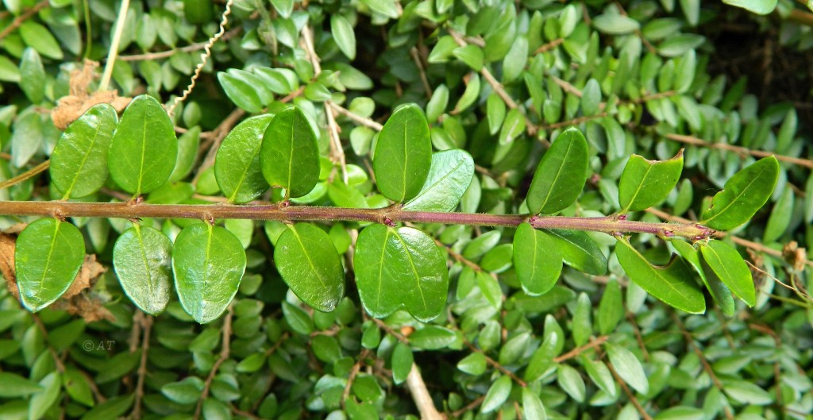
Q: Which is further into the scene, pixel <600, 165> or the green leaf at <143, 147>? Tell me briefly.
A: Pixel <600, 165>.
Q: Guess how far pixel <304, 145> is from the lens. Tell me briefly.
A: 0.112 m, roughly.
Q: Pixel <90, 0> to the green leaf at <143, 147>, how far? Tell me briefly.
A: Straight line: 0.064 m.
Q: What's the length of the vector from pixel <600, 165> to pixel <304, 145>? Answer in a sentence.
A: I get 0.084 m.
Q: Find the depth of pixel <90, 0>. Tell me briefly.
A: Roughly 0.164 m from the viewpoint.
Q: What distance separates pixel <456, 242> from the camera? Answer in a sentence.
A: The depth is 0.162 m.
